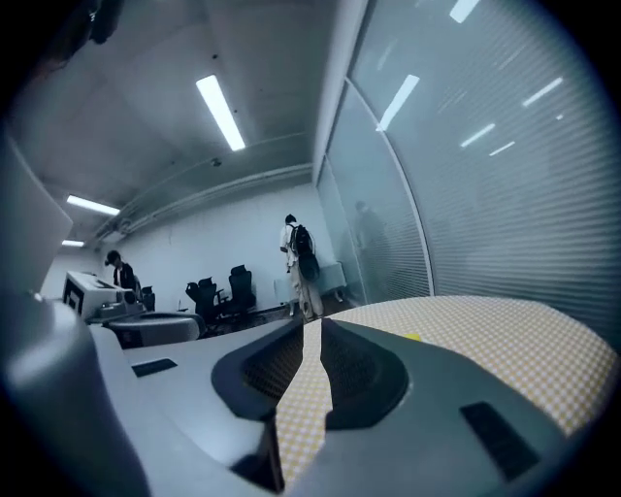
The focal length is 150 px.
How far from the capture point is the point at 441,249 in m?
0.633

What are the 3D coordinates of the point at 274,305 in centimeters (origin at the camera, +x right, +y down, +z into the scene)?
(-77.7, 120.8, 290.3)

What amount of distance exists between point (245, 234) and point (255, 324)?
1.835m

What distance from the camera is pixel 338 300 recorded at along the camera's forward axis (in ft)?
8.962

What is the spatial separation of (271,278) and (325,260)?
3.890ft

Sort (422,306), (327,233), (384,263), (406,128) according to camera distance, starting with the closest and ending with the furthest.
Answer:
(422,306) → (406,128) → (384,263) → (327,233)

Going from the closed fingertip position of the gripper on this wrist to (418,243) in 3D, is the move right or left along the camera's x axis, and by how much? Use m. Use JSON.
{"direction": "right", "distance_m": 0.668}

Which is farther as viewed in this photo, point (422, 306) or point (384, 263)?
point (384, 263)

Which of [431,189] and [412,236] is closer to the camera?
[431,189]

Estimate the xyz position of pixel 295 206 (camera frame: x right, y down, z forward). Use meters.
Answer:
(-0.340, -0.890, 3.080)

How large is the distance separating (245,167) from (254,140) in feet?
2.141

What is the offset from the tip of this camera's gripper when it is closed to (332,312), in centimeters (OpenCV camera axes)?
(35.8, 102.5, 221.5)

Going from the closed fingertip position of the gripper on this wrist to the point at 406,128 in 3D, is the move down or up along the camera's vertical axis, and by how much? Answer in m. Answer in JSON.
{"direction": "up", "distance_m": 0.717}

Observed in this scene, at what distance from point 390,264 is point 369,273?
0.454 metres

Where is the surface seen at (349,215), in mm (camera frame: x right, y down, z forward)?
(468, -397, 1730)

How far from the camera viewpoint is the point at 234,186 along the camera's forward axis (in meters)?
2.626

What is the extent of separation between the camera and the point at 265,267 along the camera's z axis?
2.966 m

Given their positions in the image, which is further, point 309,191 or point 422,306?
point 309,191

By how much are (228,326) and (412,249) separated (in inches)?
123.90

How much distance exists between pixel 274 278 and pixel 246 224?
1292 mm

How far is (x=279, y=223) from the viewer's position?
9.995 ft

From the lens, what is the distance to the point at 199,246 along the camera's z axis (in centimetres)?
289.9

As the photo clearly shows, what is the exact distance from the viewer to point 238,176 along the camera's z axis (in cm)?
316.6

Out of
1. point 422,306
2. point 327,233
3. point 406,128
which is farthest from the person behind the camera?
point 327,233

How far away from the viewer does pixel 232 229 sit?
2984 millimetres

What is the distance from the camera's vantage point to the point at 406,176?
29.22 inches

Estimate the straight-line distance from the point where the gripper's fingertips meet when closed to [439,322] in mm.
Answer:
516
